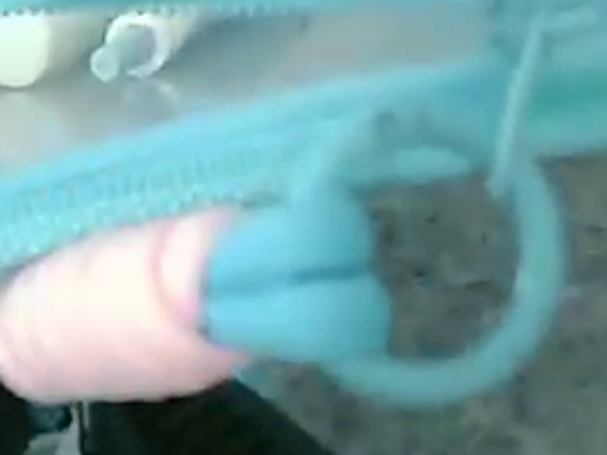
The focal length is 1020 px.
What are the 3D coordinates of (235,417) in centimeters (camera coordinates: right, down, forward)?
(-0.7, 2.0, 11.0)

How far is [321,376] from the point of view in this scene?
20.6 centimetres

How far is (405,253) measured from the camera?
8.45 inches

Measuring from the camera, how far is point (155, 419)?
4.31 inches

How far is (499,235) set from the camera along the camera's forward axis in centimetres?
21.5

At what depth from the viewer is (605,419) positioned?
0.199m

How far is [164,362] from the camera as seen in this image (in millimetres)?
96

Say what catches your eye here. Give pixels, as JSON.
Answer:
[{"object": "pens", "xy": [19, 46]}]

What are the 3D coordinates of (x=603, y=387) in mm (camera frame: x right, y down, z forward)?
(53, 29, 201)

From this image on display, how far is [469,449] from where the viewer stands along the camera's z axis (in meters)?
0.199

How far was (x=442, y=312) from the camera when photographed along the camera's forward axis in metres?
0.209
